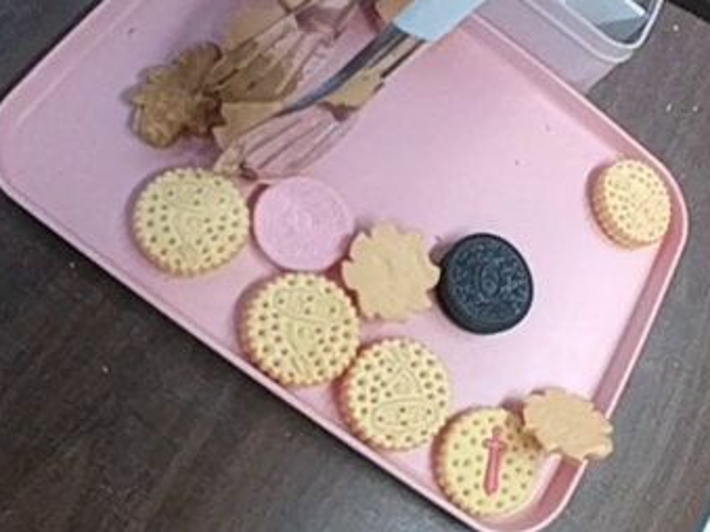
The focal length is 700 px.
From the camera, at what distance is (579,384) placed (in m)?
0.33

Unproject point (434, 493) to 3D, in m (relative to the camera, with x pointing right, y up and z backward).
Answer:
(0.033, -0.094, -0.280)

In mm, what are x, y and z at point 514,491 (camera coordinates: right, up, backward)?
(70, -98, -293)

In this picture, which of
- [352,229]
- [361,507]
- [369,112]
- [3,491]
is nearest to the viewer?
[3,491]

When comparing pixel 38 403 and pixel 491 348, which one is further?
pixel 491 348

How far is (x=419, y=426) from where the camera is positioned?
0.29 meters

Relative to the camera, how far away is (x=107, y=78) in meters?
0.30

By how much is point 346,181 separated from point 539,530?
0.18 metres

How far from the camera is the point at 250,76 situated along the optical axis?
28.3cm

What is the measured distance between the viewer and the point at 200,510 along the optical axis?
26.7cm

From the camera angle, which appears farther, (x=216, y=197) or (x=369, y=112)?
(x=369, y=112)

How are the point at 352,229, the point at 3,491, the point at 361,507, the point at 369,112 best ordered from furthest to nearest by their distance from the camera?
1. the point at 369,112
2. the point at 352,229
3. the point at 361,507
4. the point at 3,491

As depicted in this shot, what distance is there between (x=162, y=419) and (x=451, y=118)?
19.8 cm

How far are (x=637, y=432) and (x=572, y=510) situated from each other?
0.178 feet

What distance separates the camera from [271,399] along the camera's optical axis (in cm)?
28.8

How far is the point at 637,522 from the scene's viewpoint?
1.039 feet

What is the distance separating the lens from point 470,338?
31.6 centimetres

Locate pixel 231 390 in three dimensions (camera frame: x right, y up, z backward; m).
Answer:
(-0.051, -0.051, -0.284)

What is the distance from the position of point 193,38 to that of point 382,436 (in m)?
0.20

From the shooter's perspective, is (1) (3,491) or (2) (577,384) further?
(2) (577,384)

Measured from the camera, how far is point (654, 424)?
1.095 ft

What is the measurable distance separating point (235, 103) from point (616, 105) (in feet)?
0.73

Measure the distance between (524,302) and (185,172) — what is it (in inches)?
6.33
